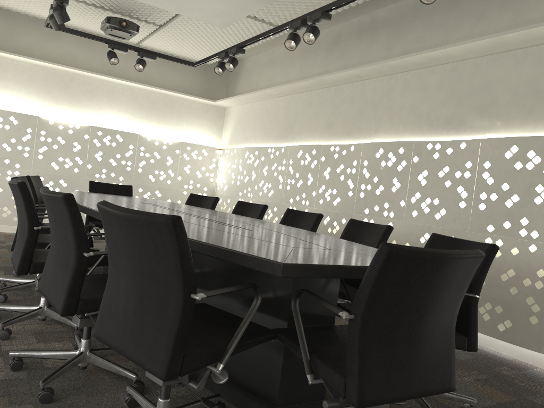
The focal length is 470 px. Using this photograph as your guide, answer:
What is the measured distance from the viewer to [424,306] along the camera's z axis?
1.32 meters

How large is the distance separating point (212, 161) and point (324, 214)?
262 centimetres

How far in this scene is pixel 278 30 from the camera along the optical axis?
3.52 metres

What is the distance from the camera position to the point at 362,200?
4.22m

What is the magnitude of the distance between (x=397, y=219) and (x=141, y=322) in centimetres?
288

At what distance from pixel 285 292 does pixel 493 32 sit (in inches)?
107

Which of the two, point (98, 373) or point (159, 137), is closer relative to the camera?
point (98, 373)

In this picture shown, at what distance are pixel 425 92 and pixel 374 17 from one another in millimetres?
1077

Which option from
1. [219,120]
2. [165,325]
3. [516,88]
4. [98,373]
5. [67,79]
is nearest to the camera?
[165,325]

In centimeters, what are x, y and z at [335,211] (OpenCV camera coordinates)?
(60, 7, 447)

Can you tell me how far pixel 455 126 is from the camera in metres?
3.54

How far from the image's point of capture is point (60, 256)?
5.89ft

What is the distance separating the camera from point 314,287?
68.9 inches

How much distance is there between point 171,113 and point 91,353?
498 centimetres

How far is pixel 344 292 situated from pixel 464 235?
1288 mm

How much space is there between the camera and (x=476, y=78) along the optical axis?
11.2 ft

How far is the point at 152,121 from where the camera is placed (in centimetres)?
638

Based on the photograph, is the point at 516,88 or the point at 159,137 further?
the point at 159,137

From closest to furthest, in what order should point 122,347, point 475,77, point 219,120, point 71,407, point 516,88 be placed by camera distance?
point 122,347, point 71,407, point 516,88, point 475,77, point 219,120

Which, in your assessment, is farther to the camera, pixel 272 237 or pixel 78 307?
pixel 272 237

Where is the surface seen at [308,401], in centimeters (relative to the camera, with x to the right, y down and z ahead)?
(14, 75, 178)

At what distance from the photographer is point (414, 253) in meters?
1.22

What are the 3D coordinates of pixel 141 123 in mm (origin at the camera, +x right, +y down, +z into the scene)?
(-1747, -1078, 6311)
